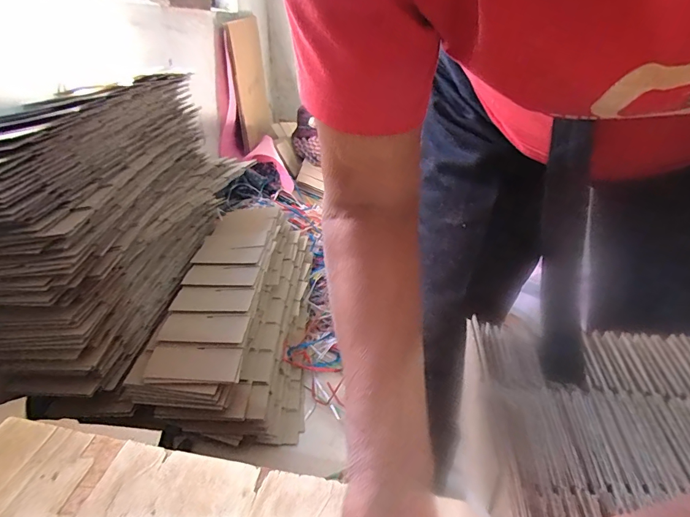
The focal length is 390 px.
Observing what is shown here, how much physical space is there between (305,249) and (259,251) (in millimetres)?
282

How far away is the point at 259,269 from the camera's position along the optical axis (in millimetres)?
992

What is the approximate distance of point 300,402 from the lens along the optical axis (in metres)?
0.93

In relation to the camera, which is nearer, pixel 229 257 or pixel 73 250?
pixel 73 250

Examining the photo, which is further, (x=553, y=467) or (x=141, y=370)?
(x=141, y=370)

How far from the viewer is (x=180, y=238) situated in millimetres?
1026

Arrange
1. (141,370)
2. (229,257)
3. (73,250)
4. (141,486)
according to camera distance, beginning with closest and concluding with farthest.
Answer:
(141,486)
(73,250)
(141,370)
(229,257)

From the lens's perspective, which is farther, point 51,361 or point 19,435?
point 51,361

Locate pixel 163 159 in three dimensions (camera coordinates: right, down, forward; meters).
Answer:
(-0.418, -0.228, 0.902)

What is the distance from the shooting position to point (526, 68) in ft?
0.67

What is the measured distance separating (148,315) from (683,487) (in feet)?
2.97

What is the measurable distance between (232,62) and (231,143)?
1.193ft

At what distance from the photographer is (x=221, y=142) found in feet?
5.97

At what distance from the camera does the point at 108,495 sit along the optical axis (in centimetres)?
39.4

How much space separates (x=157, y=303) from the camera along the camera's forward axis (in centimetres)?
91.3

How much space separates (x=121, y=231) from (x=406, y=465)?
2.266ft

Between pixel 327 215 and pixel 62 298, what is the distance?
1.768ft

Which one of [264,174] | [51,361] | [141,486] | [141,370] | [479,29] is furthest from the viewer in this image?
[264,174]

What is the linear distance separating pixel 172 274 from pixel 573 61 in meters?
0.97

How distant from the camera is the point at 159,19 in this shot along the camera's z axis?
1230 mm

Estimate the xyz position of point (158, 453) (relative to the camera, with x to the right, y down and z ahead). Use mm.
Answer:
(-207, 217, 436)

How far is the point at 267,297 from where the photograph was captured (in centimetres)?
100.7

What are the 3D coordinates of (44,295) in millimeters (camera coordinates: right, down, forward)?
(-456, 56, 594)
